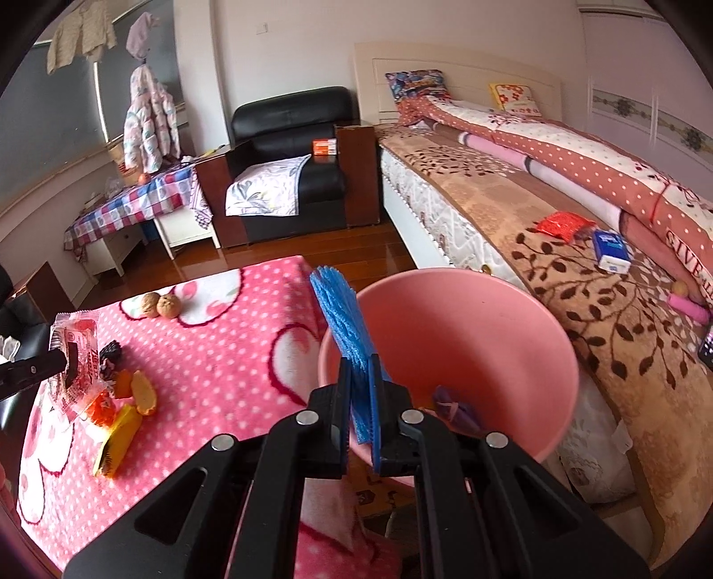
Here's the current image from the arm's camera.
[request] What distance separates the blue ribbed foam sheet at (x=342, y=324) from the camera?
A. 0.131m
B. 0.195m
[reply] A.
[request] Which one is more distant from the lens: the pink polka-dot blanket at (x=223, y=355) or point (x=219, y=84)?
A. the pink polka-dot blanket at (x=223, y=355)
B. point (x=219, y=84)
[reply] B.
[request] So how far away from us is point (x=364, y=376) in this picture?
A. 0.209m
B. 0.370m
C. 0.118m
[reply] C.
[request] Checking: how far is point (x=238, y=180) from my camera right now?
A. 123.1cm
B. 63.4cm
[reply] A.
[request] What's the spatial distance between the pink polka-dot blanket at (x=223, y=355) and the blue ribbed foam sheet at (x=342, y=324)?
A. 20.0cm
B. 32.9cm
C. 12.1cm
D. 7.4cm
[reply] A.
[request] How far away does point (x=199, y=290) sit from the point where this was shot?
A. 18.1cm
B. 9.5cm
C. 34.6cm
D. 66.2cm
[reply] C.
